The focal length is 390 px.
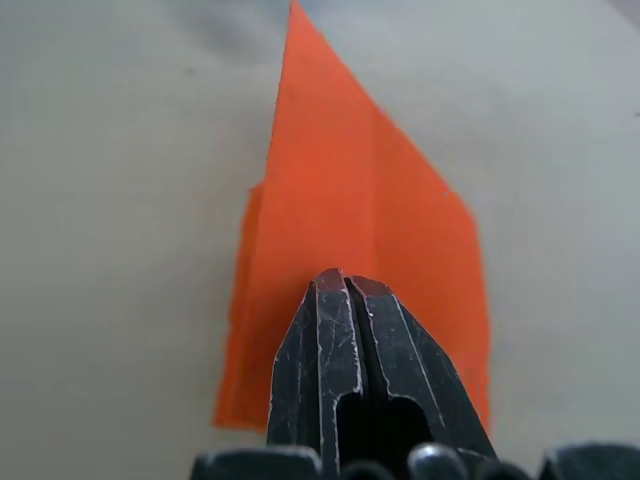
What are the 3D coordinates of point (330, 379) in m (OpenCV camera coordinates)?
(0.001, 0.022, 0.060)

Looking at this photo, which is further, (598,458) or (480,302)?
(480,302)

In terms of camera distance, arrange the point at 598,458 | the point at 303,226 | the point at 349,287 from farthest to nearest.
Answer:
the point at 303,226 → the point at 349,287 → the point at 598,458

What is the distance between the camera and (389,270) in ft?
0.39

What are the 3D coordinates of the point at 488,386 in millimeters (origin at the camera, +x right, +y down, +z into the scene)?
(47, 42, 109)

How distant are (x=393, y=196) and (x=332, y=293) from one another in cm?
6.2

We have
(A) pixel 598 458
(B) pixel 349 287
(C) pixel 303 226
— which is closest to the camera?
(A) pixel 598 458

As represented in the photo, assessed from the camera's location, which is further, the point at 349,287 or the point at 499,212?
the point at 499,212

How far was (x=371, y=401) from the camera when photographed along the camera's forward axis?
0.06 meters

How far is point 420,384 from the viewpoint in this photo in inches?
2.36

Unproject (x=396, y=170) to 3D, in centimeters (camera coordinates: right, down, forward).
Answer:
(2.6, -2.3, 13.4)

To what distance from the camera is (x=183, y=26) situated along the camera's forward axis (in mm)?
177

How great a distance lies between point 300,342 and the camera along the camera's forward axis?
0.222 ft

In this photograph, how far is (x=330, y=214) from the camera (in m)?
0.12

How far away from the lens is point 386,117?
6.27 inches

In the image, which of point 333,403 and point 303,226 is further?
point 303,226

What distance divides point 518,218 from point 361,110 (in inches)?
2.79

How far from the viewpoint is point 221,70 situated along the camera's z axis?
0.16m

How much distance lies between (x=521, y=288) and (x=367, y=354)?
0.09 m

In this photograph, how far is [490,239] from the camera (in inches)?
5.35

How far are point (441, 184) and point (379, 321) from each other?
0.273 ft

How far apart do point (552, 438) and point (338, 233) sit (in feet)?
0.26
